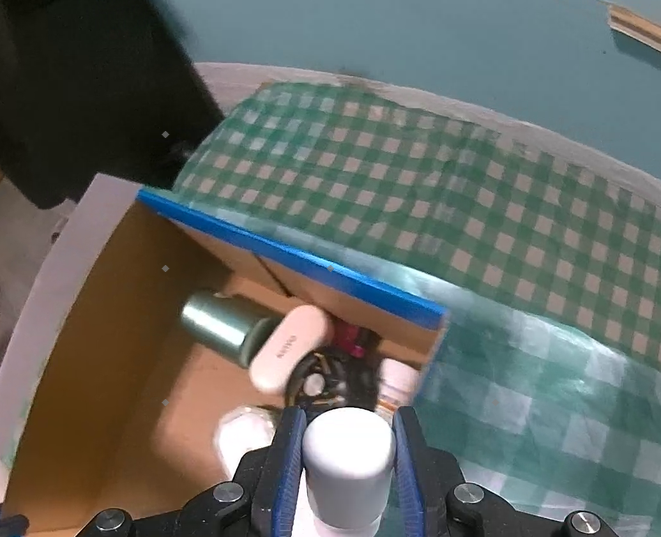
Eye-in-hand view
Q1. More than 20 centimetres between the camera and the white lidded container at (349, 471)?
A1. no

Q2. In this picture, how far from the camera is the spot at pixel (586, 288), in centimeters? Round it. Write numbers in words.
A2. fifty-nine centimetres

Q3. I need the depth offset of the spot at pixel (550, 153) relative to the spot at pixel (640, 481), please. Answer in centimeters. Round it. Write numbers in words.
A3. forty-nine centimetres

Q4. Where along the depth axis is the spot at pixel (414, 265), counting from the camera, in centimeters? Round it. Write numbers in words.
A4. sixty-five centimetres

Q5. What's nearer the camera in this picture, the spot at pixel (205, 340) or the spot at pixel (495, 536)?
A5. the spot at pixel (495, 536)

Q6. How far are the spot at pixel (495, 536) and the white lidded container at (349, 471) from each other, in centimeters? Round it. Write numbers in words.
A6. five centimetres

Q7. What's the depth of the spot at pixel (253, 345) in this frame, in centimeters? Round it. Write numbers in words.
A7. twenty-seven centimetres

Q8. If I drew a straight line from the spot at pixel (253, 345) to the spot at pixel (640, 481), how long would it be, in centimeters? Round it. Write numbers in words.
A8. thirty-two centimetres

